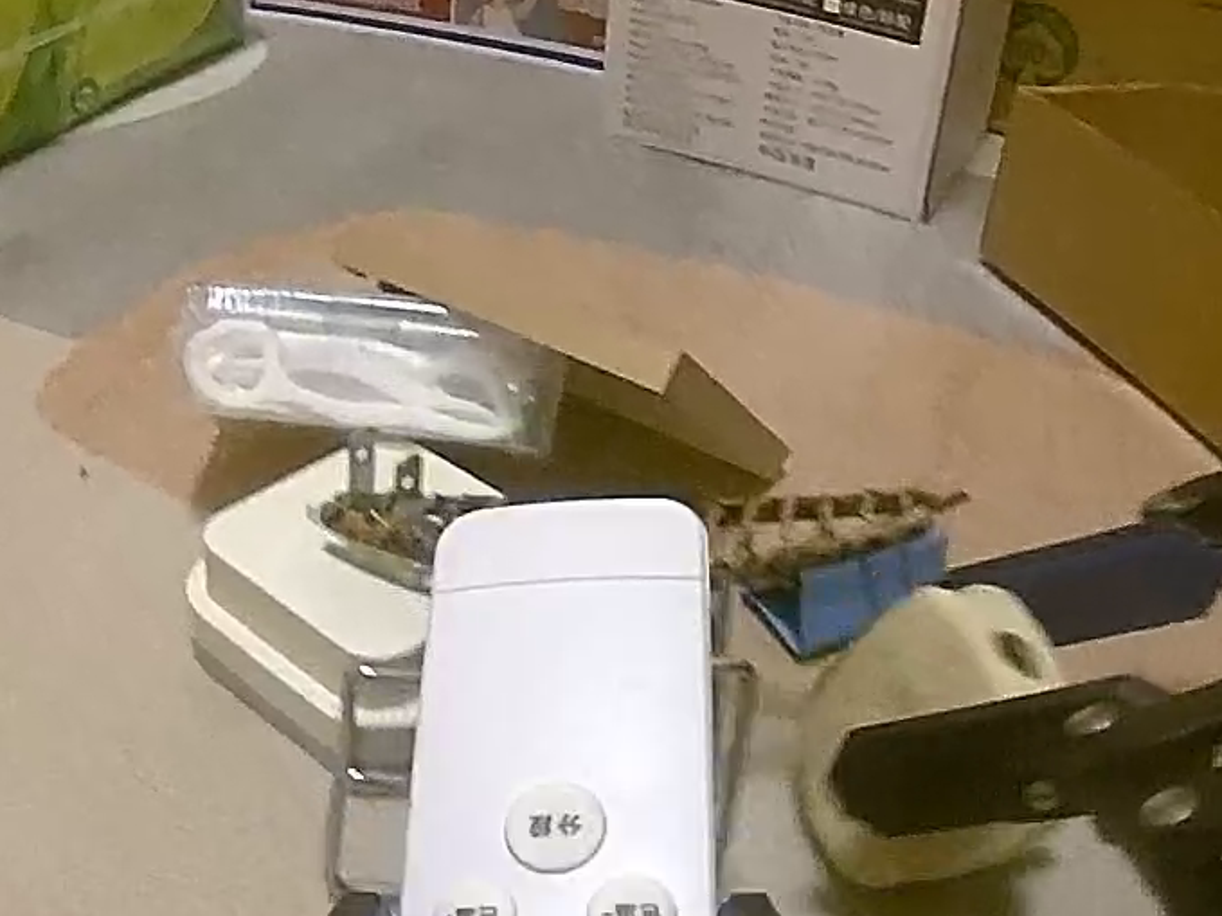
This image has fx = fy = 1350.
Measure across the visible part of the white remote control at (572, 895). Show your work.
Physical size ≈ 3.6 cm
Endpoints: (400, 895), (713, 895)
Apparent size = 713 − 400 = 313 px
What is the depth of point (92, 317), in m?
0.37
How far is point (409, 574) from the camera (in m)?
0.24
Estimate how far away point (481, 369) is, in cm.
27.5
